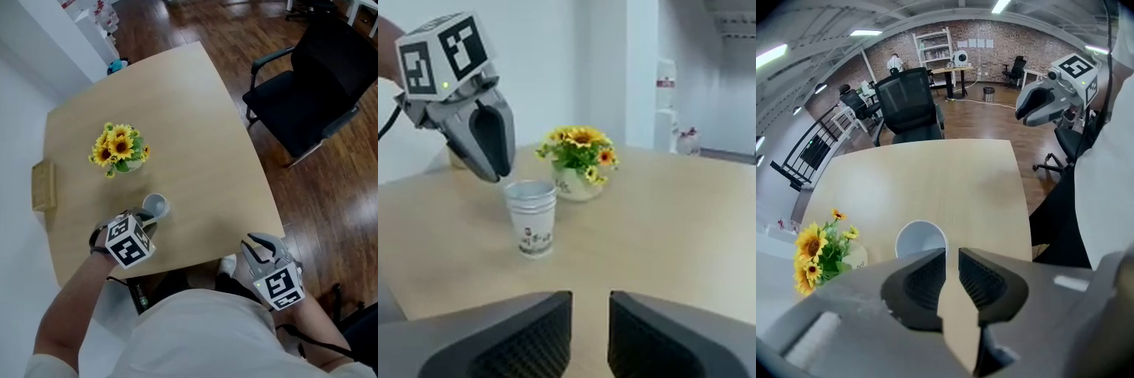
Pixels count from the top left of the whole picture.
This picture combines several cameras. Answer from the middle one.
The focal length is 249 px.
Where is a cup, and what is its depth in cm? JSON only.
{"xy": [532, 215], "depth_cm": 34.0}
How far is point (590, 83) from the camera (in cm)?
139.4
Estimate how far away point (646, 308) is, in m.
0.09
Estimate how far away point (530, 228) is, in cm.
34.7
